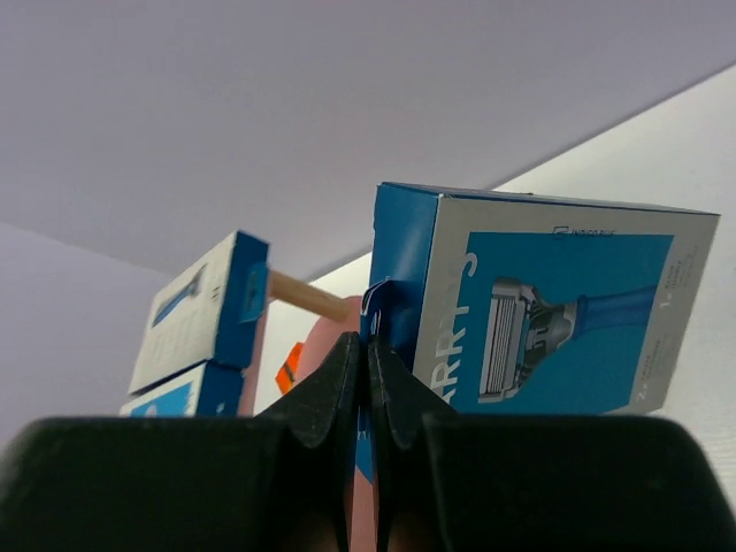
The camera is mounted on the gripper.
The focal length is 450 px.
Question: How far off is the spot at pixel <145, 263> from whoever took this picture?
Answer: 1.003 metres

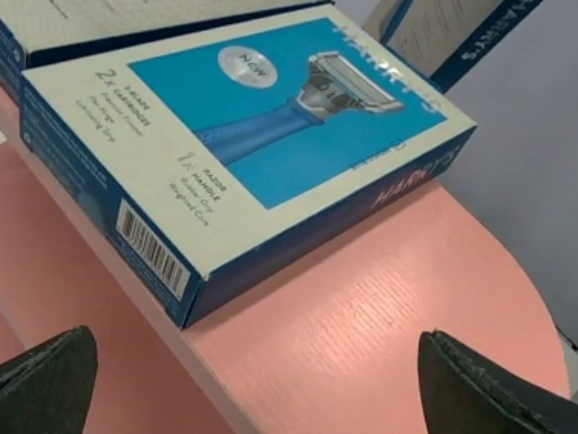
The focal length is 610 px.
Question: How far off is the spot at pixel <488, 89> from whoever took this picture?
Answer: 0.861 metres

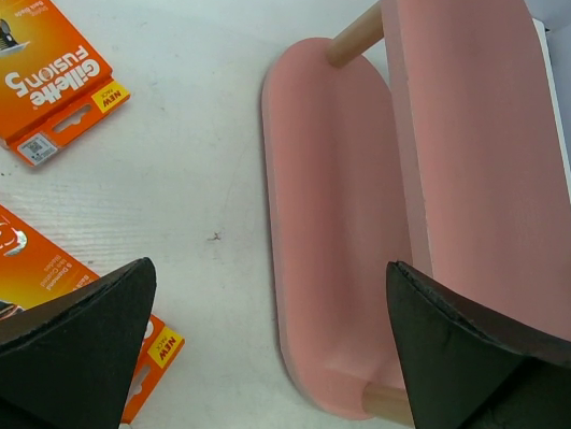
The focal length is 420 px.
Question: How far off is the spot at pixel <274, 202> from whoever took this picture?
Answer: 0.398 metres

